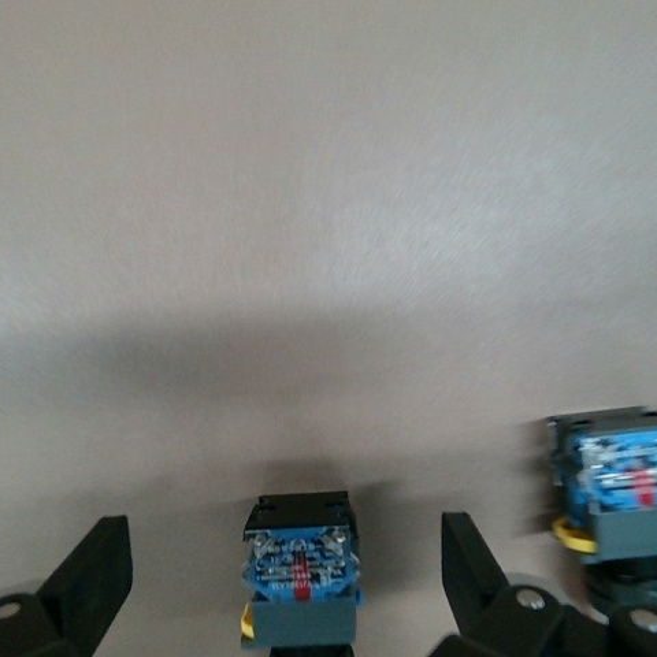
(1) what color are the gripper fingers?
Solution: The gripper fingers are black.
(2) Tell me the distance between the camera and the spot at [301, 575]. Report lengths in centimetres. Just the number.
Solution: 15.8
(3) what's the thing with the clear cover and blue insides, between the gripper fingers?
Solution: looks like a small electrical component, maybe a relay
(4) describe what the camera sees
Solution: Two similar small blocks with black, blue and grey parts sit on a plain light grey surface, with black gripper fingers at the bottom edge.
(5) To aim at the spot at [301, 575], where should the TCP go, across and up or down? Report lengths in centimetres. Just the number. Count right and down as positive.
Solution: [0.5, 1.3]
